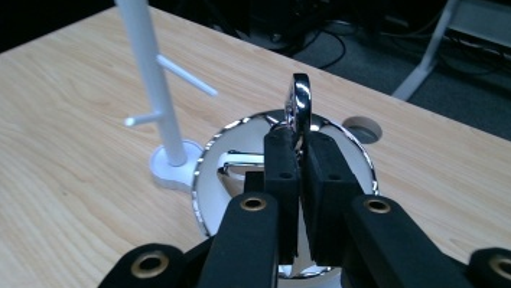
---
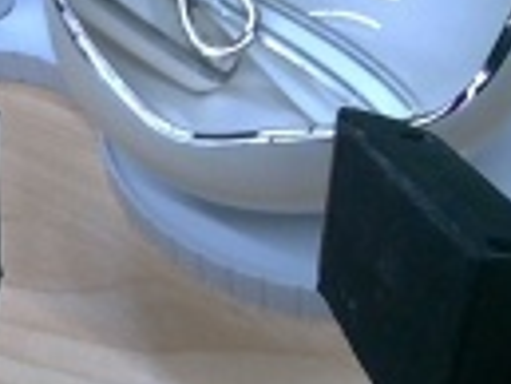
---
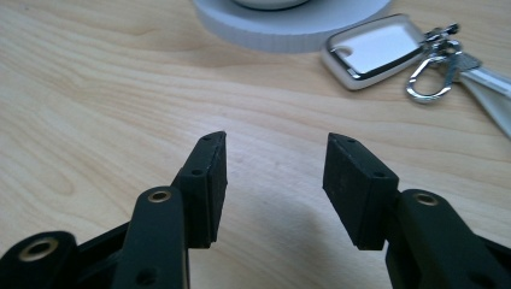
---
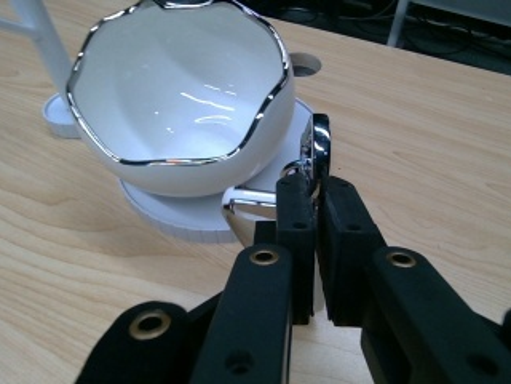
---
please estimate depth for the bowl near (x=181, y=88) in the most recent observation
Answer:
Depth: 0.269 m.
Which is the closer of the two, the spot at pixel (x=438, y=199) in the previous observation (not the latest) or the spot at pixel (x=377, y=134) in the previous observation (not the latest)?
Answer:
The spot at pixel (x=438, y=199) in the previous observation (not the latest) is in front.
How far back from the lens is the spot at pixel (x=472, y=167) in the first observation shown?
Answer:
0.334 m from the camera.
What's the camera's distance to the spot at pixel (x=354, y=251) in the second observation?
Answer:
Somewhere near 0.101 m.
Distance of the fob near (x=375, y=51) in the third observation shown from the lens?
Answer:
About 0.164 m.
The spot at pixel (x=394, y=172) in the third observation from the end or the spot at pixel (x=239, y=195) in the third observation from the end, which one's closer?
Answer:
Looks like the spot at pixel (x=394, y=172) in the third observation from the end.
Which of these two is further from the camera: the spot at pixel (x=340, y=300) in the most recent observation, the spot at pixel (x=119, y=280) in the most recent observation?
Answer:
The spot at pixel (x=119, y=280) in the most recent observation is more distant.
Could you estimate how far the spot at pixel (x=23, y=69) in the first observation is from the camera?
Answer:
Approximately 0.495 m.
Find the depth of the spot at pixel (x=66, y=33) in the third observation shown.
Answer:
Around 0.218 m.
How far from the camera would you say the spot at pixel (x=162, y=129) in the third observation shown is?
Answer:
Maybe 0.157 m.
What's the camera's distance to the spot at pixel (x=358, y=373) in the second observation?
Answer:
I'd estimate 0.239 m.
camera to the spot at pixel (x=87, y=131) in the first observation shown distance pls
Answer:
It's roughly 0.396 m from the lens.
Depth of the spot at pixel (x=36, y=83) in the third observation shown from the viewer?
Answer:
Around 0.187 m.
